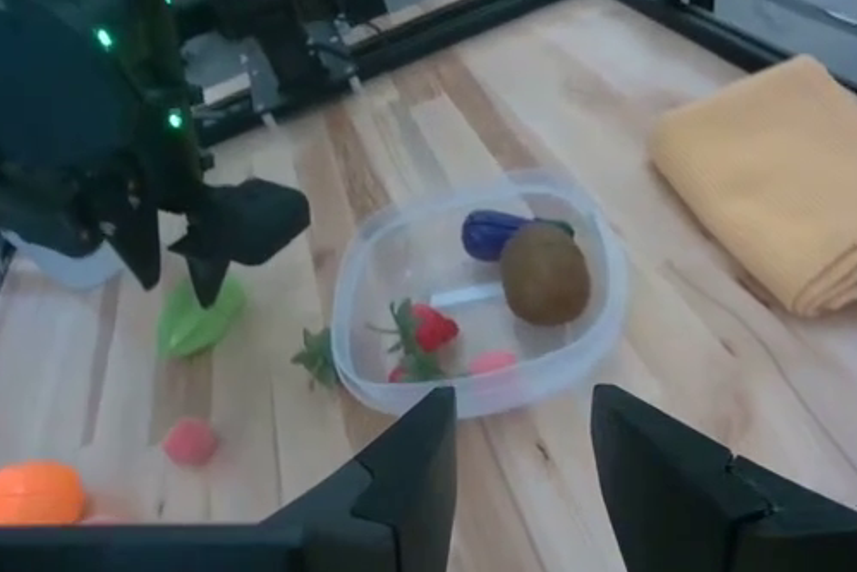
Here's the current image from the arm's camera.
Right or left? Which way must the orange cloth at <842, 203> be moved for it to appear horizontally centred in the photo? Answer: left
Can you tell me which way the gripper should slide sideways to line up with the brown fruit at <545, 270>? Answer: right
